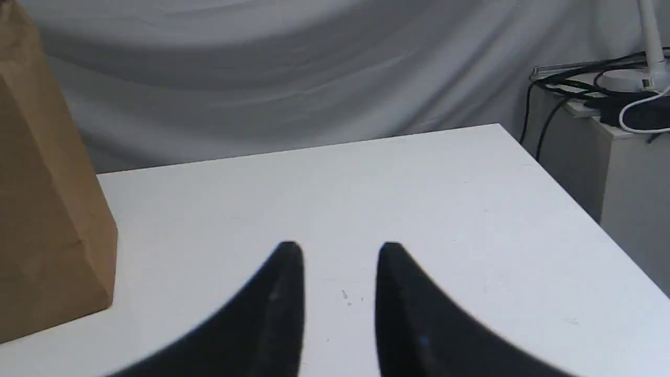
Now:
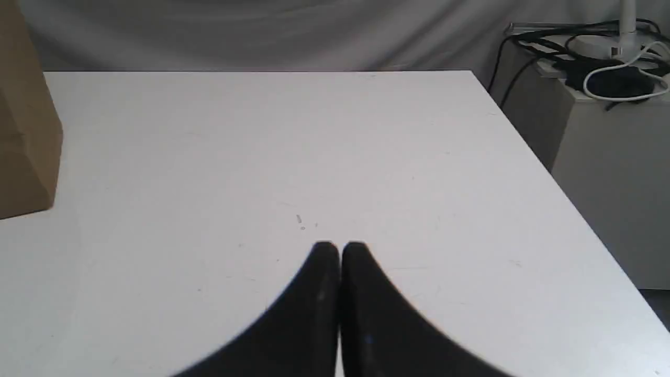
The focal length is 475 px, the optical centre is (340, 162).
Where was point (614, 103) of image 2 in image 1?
[655, 135]
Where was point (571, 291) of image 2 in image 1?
[635, 346]
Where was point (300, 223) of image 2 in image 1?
[346, 299]
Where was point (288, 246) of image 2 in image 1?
[337, 324]
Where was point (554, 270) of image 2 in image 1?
[614, 325]
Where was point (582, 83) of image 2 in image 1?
[618, 119]
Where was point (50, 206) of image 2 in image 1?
[109, 305]
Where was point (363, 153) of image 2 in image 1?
[400, 219]
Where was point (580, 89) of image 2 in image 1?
[616, 125]
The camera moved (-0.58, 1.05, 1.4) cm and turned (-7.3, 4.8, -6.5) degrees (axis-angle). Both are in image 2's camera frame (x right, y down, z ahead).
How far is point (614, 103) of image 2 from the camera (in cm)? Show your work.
Match in image 1: (655, 135)
Lens distortion: small
Without the rotation = (655, 135) rotated by (7.3, -4.8, 6.5) degrees = (608, 109)
Parallax in x = 608 - 614 = -6 px, too small to triangulate
Estimated depth ≈ 103.3 cm
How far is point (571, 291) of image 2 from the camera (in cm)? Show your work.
Match in image 1: (635, 346)
Lens distortion: small
Without the rotation = (635, 346) rotated by (7.3, -4.8, 6.5) degrees = (555, 300)
Parallax in x = 555 - 571 = -16 px
Pixels from centre = 555 - 340 = 215 px
Depth = (focal length × move right - pixels from centre × move ahead) / parallax = (475 × (-0.58) - 215 × 1.4) / (-16) = (-275.5 - 301) / (-16) = -576.5 / (-16) = 36.0 cm
